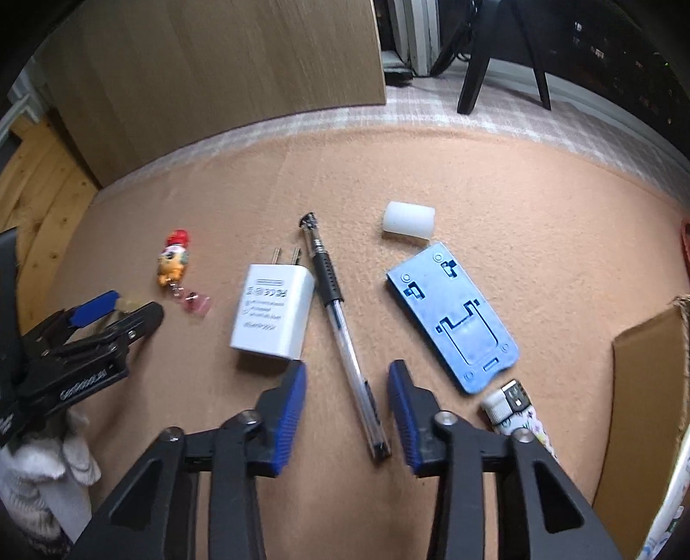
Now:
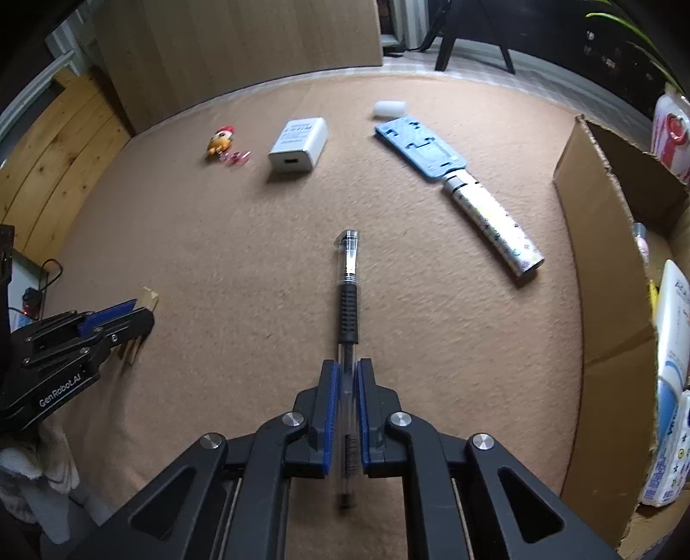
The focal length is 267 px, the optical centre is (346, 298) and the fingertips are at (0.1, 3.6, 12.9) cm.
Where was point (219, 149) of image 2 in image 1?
[171, 279]
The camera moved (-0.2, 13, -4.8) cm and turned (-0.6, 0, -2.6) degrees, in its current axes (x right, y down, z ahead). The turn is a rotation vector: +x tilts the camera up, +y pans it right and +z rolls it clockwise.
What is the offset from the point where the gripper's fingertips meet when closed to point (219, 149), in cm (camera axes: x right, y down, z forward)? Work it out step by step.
Match in image 1: (171, 279)
Lens distortion: too large to triangulate
Estimated depth ≈ 21.8 cm
Right of the camera ≈ -12.9 cm
Down from the camera ≈ -15.2 cm
Offset = (right, down, depth) − fingertips = (-12.9, -15.2, 21.8) − (0.1, 3.6, 12.9) = (-13.0, -18.8, 8.9) cm
Between the fingers? no
